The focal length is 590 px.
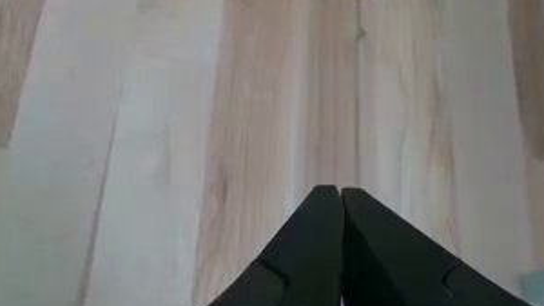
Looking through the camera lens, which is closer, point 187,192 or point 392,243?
point 392,243

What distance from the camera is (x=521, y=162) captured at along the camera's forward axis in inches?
12.78

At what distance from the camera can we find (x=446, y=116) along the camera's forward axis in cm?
32.2

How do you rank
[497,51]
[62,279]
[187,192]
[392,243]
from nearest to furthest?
[392,243] < [62,279] < [187,192] < [497,51]

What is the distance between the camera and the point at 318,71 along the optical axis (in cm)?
31.2

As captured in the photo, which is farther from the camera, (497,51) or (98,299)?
(497,51)

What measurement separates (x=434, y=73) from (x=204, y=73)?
0.428 ft

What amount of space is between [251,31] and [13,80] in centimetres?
11.9

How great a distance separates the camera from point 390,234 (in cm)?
8.5

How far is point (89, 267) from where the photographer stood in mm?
256

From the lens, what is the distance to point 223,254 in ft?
0.888

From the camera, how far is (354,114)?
1.014 ft

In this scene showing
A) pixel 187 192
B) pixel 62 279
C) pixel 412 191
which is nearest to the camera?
pixel 62 279

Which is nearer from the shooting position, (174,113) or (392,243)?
(392,243)

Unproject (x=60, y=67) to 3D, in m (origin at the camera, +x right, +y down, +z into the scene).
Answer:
(-0.100, -0.041, 0.279)

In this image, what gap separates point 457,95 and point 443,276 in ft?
0.901

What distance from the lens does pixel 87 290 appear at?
253mm

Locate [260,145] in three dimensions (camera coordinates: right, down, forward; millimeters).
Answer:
(-6, -4, 291)

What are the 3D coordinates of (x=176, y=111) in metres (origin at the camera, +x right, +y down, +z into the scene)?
(-0.046, -0.021, 0.286)

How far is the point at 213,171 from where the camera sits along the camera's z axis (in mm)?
282

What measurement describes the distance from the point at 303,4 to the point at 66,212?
0.165 meters

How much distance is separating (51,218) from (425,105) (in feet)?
0.648
